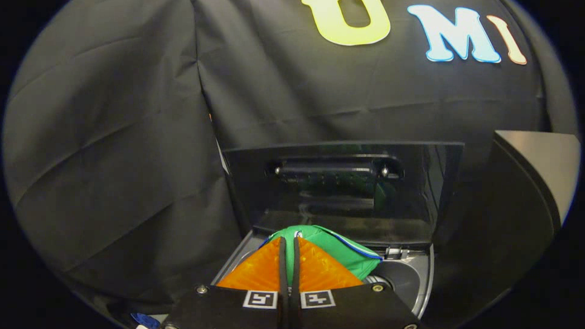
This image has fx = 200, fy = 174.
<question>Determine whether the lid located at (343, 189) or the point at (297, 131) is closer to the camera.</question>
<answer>the lid located at (343, 189)</answer>
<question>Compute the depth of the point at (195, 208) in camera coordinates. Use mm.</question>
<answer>655 mm</answer>
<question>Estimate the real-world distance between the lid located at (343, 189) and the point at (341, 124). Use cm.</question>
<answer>49.7 cm</answer>
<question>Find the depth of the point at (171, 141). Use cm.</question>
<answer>58.4 cm</answer>
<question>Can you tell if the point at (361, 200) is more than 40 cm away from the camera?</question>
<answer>no</answer>
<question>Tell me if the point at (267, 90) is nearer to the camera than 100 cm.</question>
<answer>yes</answer>
